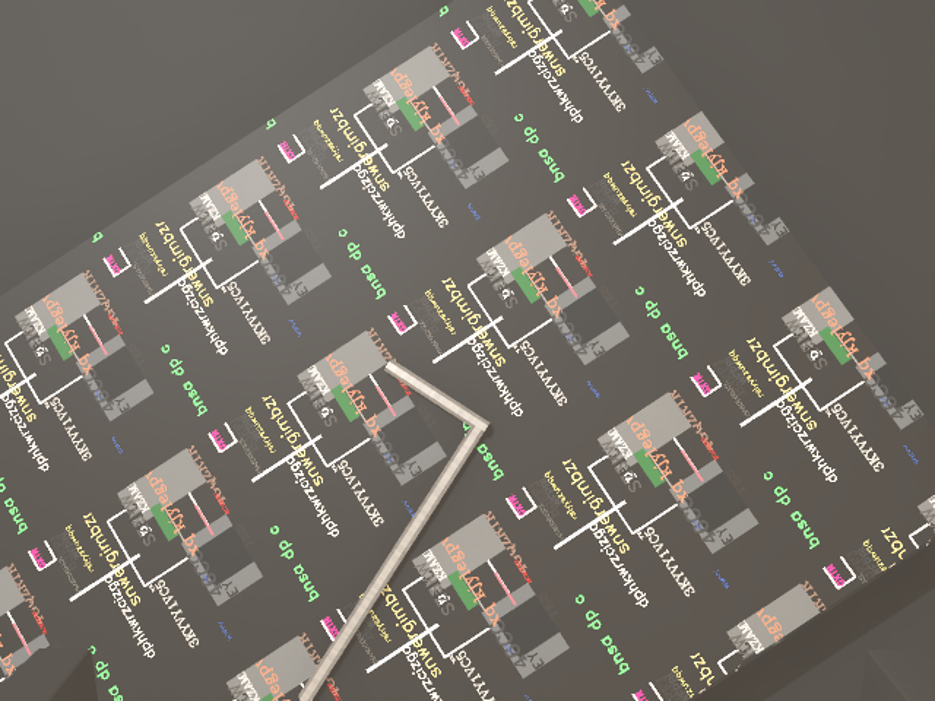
<question>Looking at the image, how far left or right of the fingertips is the book located at (516,292)? A rough figure will do. Use a full sentence.</question>
<answer>The left-right offset of the book located at (516,292) with respect to the end effector is 1 cm to the right.</answer>
<question>To line the hand up with pixel (791,301), how far left or right, and how far up or down? A rough figure will do. Use a full sentence.</question>
<answer>The planar move that aligns the end effector with pixel (791,301) is 7 cm to the right and 3 cm up.</answer>
<question>Shift the hand to face pixel (583,300): how much over and up or down? A rough figure will do. Use a full sentence.</question>
<answer>In the plane at right angles to the fingers, the tool must move to align with pixel (583,300) by 2 cm to the right and 3 cm up.</answer>
<question>Compared with the jaws, is the hex key located at (412,526) on the left or the right? Use a full sentence.</question>
<answer>To center on the hex key located at (412,526), the arm must translate left.</answer>
